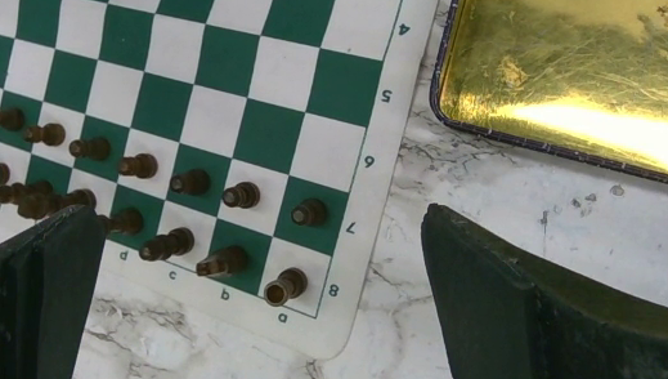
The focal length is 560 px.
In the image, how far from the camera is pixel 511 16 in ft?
0.934

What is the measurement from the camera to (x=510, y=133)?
0.948 ft

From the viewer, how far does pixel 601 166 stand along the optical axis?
0.893 ft

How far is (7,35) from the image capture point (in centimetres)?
36.8

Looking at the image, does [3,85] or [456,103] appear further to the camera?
[3,85]

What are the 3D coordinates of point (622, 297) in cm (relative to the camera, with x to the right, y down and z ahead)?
(4.3, 1.6, 9.0)

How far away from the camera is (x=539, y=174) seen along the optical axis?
29.1 centimetres

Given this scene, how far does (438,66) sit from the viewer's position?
0.255 metres

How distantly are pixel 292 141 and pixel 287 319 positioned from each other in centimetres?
10.2

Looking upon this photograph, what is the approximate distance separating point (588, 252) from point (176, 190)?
22.3 centimetres

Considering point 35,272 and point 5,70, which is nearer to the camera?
point 35,272

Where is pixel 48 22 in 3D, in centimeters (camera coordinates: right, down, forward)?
(-19.6, -11.4, 35.8)

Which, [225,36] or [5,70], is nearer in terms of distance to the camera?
[225,36]

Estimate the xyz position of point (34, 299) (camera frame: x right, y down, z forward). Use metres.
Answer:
(-0.059, 0.022, 0.106)

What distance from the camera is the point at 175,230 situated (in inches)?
13.21

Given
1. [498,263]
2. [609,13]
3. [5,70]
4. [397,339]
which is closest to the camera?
[498,263]

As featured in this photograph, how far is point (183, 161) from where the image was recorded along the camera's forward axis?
1.109ft

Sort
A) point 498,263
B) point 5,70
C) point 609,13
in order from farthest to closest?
point 5,70 > point 609,13 > point 498,263

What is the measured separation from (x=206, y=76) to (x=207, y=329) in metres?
0.154

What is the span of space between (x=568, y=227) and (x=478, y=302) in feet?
0.649

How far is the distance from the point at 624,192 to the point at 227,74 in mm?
219

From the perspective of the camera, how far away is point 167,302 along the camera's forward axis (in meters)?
0.347

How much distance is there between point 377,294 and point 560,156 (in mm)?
118
